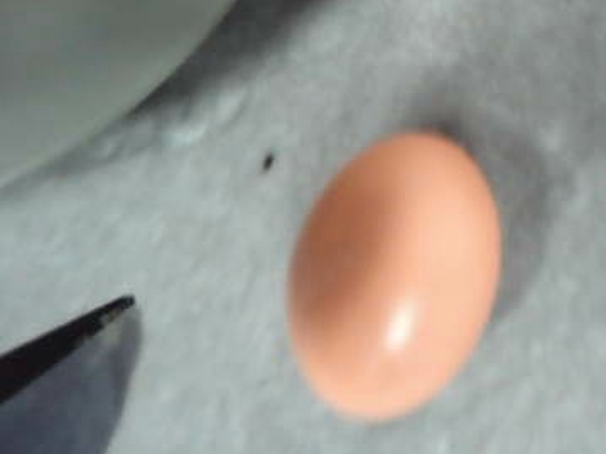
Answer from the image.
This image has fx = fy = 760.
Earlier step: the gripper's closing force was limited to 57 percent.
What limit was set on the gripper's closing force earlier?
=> The closing force was limited to 57 percent.
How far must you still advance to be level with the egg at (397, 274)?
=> 1.4 centimetres
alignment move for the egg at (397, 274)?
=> left by 0.4 centimetres / up by 0.1 centimetres
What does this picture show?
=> A brownish-orange egg lies on a grey, textured surface, with a dark pointed tip at the lower left and part of a pale curved object at the upper left.
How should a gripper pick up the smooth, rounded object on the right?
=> Grip it gently around its sides with light, even pressure so the shell doesn't crack.
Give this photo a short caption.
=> Brown egg on a grey surface
